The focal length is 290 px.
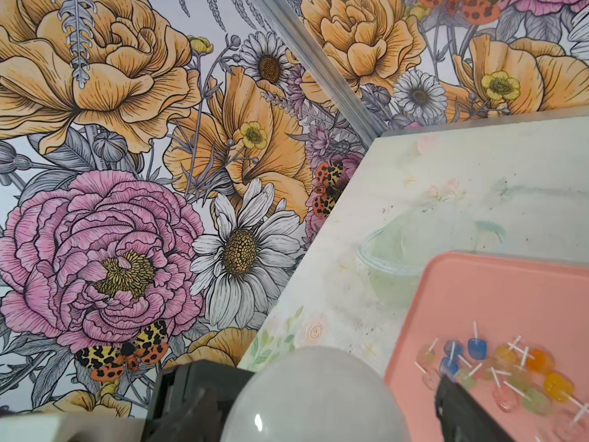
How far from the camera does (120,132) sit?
58.0 centimetres

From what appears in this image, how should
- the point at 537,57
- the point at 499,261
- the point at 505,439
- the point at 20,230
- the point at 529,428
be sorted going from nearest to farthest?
the point at 505,439
the point at 529,428
the point at 499,261
the point at 537,57
the point at 20,230

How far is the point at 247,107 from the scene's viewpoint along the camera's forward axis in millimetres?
667

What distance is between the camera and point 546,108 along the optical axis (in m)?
0.446

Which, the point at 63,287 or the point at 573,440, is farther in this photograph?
the point at 63,287

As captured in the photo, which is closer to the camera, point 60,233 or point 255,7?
point 60,233

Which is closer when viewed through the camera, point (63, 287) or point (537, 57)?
point (537, 57)

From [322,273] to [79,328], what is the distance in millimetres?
469

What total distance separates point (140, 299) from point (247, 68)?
500mm

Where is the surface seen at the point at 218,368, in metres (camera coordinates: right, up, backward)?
(-0.041, -0.077, -0.169)

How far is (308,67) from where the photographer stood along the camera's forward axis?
0.714 meters

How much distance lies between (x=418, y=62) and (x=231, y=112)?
39.3 cm

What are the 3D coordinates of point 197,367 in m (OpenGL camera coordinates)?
(-0.052, -0.076, -0.168)

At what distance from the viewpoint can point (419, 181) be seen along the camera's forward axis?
0.563 meters

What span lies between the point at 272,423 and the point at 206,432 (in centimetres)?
1.9

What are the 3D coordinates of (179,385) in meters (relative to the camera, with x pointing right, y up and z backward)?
(-0.061, -0.083, -0.165)

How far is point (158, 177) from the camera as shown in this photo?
0.615 m

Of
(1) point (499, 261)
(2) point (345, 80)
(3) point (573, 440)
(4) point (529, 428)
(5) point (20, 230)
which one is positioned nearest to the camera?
(3) point (573, 440)

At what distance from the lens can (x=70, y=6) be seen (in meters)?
0.528

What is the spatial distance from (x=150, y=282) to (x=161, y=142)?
262 millimetres

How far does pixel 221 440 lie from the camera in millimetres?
89

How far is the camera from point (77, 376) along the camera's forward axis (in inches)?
23.62

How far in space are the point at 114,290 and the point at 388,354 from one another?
0.521 meters
